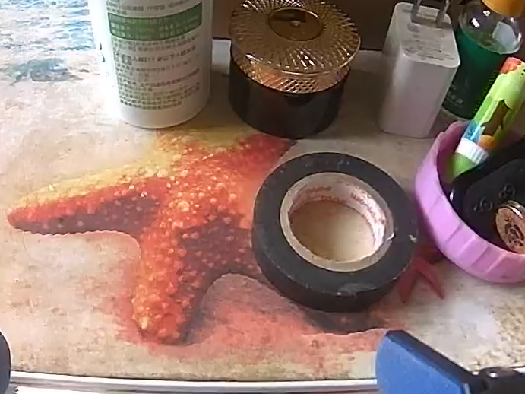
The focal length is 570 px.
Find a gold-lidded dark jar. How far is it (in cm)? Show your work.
Location: (291, 60)
Endpoints: (230, 46), (346, 83)
Apparent size = sqrt((346 - 230)^2 + (83 - 46)^2) = 122 px
Actual size ≈ 5.4 cm
Distance from the camera = focal length * actual size / apparent size = 570 * 5.4 / 122 = 25.2 cm
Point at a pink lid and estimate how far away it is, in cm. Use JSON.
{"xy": [484, 247], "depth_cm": 20.1}
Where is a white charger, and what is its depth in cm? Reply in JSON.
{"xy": [417, 69], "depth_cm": 22.9}
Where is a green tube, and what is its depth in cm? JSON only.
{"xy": [497, 106], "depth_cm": 22.0}
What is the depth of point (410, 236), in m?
0.214
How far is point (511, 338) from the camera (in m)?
0.205
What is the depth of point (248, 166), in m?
0.253
